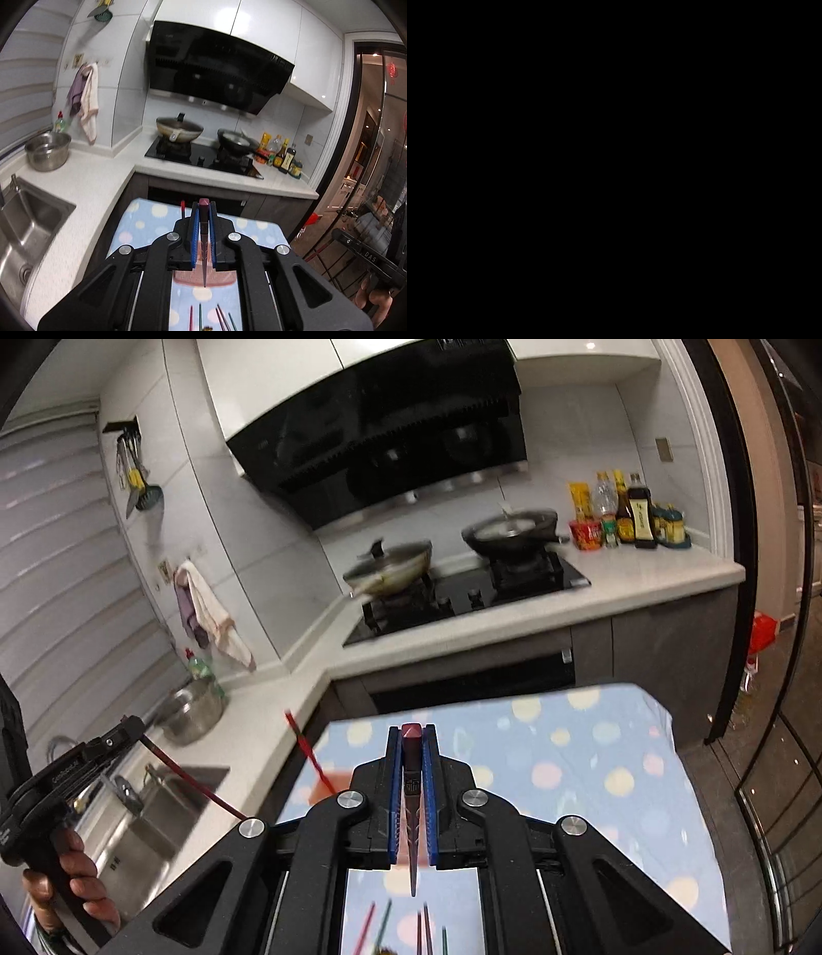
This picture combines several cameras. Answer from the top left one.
From where this photo was taken, how far away is the stove @ column 178, row 153? (in centimetres) Just the number. 99.0
Which sits in front relative to the camera, pixel column 246, row 217 or the pink basket @ column 189, row 278? pink basket @ column 189, row 278
How far is pixel column 180, row 278 from pixel column 120, row 55? (in centimetres) Just the number. 88.7
how far away is pixel column 97, row 252 from the camera in this shot
(in centimetres) Just the number. 35.9
How far into the scene is pixel column 83, row 167, counting from the camera? (in centimetres) Just the number. 56.7
